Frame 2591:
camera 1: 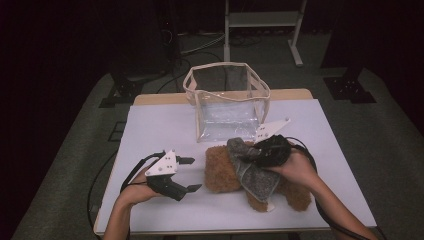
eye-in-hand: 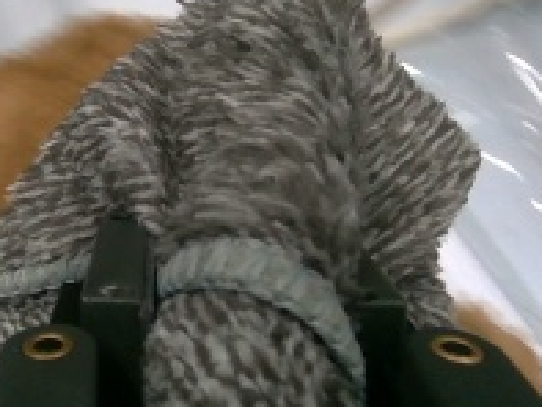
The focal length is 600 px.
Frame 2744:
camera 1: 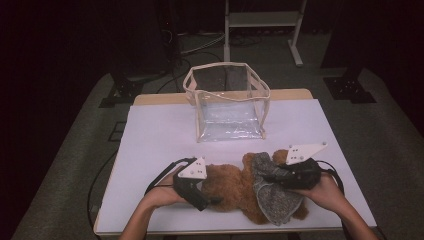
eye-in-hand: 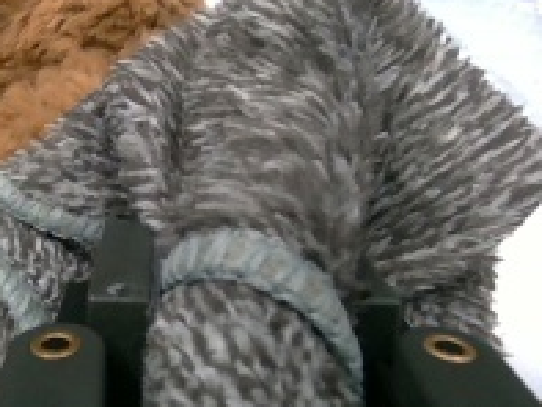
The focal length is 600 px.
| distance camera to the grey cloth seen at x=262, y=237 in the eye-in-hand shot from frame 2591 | 8 centimeters |
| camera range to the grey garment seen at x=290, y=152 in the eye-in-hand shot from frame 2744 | 9 centimeters |
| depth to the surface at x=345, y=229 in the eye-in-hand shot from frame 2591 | 9 centimeters |
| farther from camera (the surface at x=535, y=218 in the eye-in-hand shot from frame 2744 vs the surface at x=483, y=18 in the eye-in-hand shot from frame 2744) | The surface at x=483, y=18 in the eye-in-hand shot from frame 2744 |
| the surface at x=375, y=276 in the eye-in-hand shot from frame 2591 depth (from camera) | 9 centimeters |
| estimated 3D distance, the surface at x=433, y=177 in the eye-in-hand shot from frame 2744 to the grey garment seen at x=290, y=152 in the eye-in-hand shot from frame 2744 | 3 centimeters |
